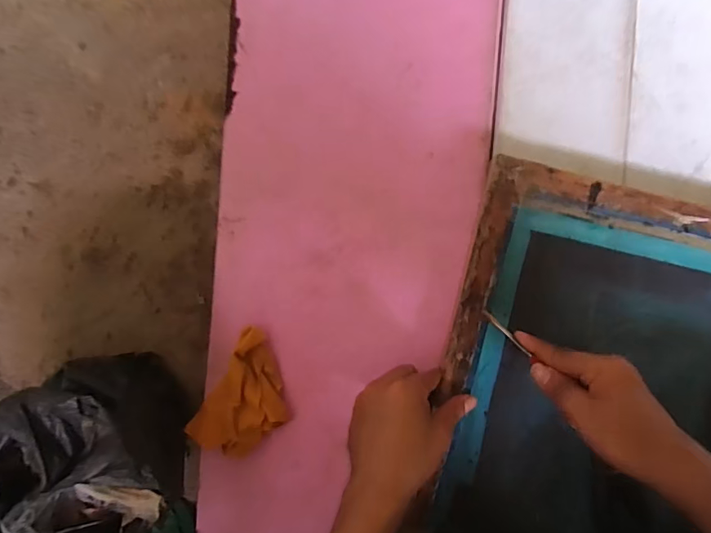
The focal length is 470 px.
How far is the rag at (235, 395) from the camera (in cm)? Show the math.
Endpoints: (268, 336), (201, 450)
True span ~ 13.5 cm
Span in the image = sqrt((268 - 201)**2 + (450 - 336)**2) = 132 px
Distance = focal length * true span / span in the image = 470 * 13.5 / 132 = 48.1 cm
